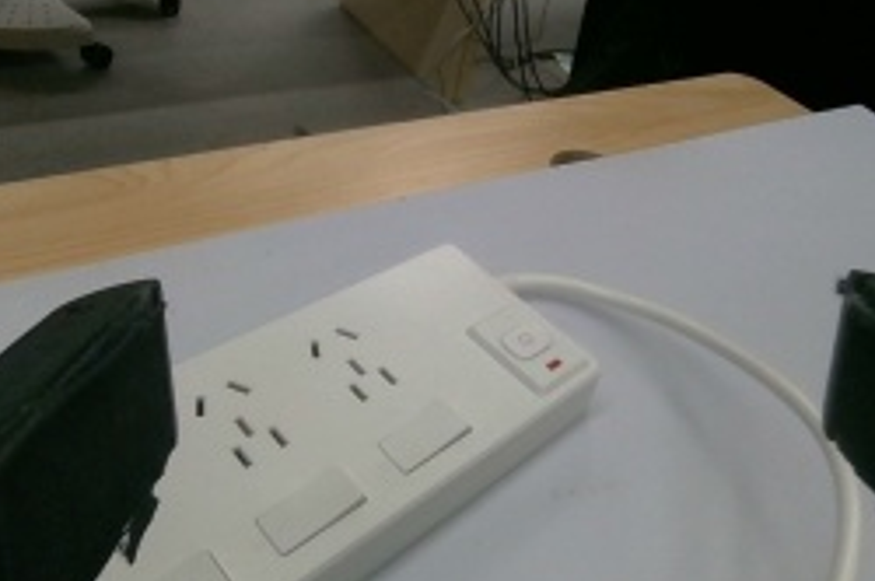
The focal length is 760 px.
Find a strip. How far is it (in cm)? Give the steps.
Pixel: (344, 439)
Edge pixels: (200, 356), (364, 575)
Size in pixels = √((364 - 200)² + (575 - 356)²) = 274 px
Real size ≈ 8.7 cm
Distance = focal length × real size / size in pixels = 760 × 8.7 / 274 = 24.1 cm
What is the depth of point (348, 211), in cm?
36.5
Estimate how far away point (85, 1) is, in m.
1.93
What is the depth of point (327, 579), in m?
0.21
